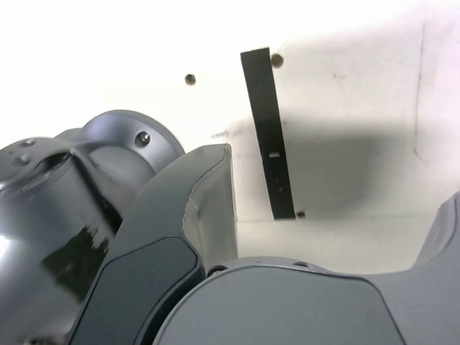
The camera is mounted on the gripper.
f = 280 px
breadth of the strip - 2.0 cm
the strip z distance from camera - 22.0 cm
